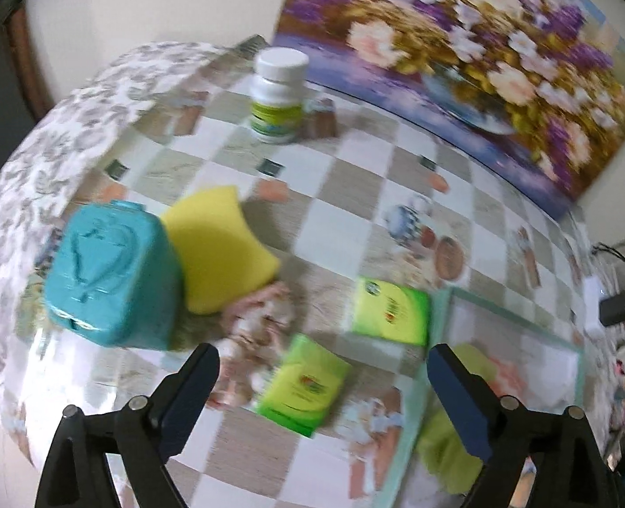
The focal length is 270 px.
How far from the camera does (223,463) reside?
153mm

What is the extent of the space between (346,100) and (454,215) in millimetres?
229

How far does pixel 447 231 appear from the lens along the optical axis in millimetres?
282

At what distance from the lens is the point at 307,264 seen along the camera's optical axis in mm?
237

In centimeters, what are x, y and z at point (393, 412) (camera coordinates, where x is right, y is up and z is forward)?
(6.7, -13.2, 19.3)

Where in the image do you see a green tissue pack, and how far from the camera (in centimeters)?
(303, 384), 16.8 centimeters

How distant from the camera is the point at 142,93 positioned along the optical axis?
311 mm

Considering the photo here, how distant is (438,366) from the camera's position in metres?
0.093

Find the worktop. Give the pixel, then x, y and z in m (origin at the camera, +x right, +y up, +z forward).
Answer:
(323, 224), at (0.010, 0.028, 0.257)

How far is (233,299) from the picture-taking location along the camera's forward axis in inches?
7.31

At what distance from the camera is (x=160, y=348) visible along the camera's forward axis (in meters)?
0.172

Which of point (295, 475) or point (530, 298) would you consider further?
point (530, 298)

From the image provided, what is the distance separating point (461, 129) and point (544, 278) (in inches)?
10.11

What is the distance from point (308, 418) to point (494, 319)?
0.703ft

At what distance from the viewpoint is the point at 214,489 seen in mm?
140

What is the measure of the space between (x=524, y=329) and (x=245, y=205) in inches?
13.04

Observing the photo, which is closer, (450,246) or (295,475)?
(295,475)

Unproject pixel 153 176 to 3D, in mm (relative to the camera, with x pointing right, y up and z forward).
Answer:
(-171, 85, 247)

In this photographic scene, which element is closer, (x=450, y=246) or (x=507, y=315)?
(x=507, y=315)
